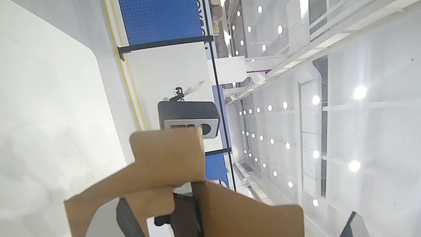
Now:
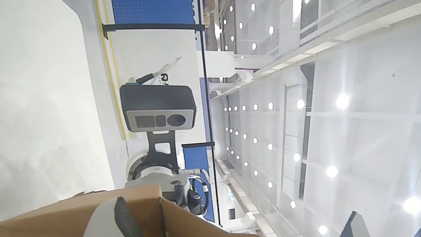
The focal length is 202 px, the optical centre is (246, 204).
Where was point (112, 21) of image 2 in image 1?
[126, 43]
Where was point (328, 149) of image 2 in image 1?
[348, 143]
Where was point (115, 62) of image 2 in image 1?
[133, 81]
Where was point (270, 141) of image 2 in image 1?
[287, 140]
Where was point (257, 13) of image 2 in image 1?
[264, 14]
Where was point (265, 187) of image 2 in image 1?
[285, 187]
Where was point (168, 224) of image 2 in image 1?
moved
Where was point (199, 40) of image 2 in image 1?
[209, 49]
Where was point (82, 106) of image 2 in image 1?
[103, 133]
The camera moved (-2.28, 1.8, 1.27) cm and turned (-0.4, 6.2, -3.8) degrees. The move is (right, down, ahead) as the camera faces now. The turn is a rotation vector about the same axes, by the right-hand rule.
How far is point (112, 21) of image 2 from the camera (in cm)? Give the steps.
In image 1: (126, 43)
Lens distortion: too large to triangulate
Depth by eye: about 213.1 cm
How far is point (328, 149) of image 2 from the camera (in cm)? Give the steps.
In image 1: (348, 143)
Lens distortion: small
Corrected for the turn = (348, 143) rotated by (0.4, -6.2, 3.8) degrees = (326, 150)
Disparity in x = 326 - 328 = -2 px, too small to triangulate
Depth by eye: about 477.8 cm
